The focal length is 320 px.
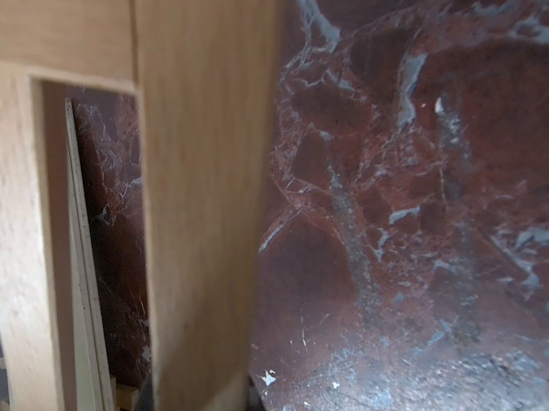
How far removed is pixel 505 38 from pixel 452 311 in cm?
11.2

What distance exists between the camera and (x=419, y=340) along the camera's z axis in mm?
190

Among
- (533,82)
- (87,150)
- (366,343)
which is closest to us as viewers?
(533,82)

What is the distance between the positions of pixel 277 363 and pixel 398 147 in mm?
157

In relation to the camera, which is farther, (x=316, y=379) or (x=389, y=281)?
(x=316, y=379)

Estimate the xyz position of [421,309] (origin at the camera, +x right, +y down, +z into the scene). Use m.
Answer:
(0.071, 0.049, 0.187)

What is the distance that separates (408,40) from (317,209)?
0.089 m

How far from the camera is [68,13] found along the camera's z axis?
4.1 centimetres

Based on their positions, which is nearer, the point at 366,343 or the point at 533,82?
the point at 533,82

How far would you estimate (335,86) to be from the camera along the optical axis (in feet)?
0.606

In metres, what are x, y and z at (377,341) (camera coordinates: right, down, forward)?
(0.054, 0.071, 0.201)

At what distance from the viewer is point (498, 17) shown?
0.498 ft

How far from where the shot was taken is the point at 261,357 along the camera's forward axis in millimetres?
245

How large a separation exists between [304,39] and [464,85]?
0.078m

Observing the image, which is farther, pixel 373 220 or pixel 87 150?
pixel 87 150

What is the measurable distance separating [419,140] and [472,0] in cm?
5.4

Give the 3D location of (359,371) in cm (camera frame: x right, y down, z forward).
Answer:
(4.7, 9.2, 20.9)

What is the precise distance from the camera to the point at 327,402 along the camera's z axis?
225mm

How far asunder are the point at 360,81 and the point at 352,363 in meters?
0.151

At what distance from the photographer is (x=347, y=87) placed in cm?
18.2

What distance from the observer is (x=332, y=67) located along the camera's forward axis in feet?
0.602

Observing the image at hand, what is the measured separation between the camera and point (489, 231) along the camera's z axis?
0.167m

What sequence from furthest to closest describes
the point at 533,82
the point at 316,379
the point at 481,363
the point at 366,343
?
the point at 316,379 > the point at 366,343 > the point at 481,363 > the point at 533,82
